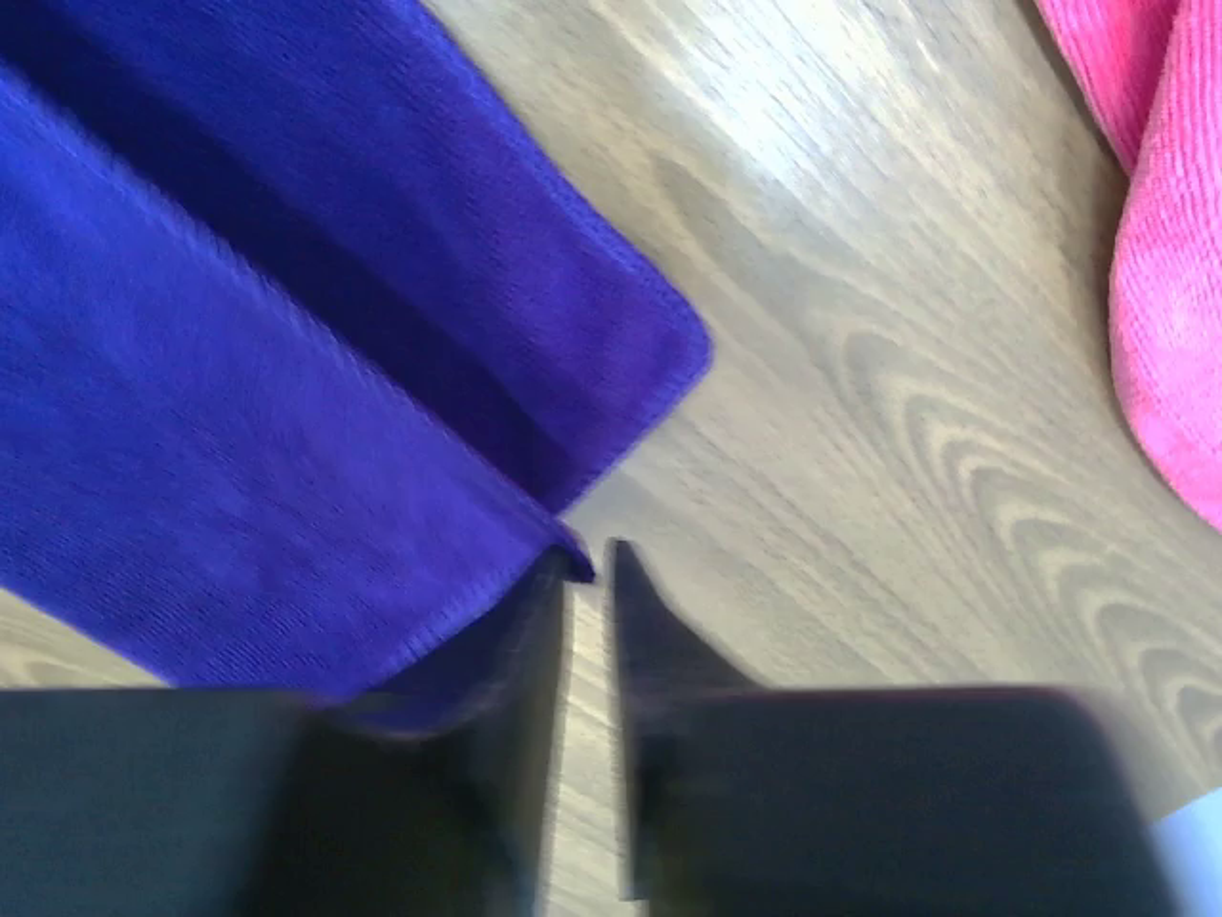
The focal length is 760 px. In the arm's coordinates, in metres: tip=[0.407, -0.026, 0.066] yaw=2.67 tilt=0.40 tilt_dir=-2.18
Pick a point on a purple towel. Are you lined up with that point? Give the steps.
Purple towel: pixel (260, 491)
Going straight down, the gripper lands at: (584, 490)
Gap right in the image: about -0.074 m
Gap up in the image: about 0.004 m
Image right, in the arm's axes = (cos(yaw), sin(yaw)) = (cos(2.67), sin(2.67)) = (-0.891, 0.454)
Image up, in the arm's axes = (-sin(yaw), cos(yaw)) = (-0.454, -0.891)
Move = gap right * image right + gap up * image up = -0.074 * (-0.891, 0.454) + 0.004 * (-0.454, -0.891) = (0.064, -0.037) m
Target = tip + move = (0.407, -0.026) + (0.064, -0.037) = (0.471, -0.063) m
Length of the move = sqrt(0.064^2 + (-0.037)^2) = 0.074 m
Lined up (within 0.02 m)? 0.074 >= 0.02, so no
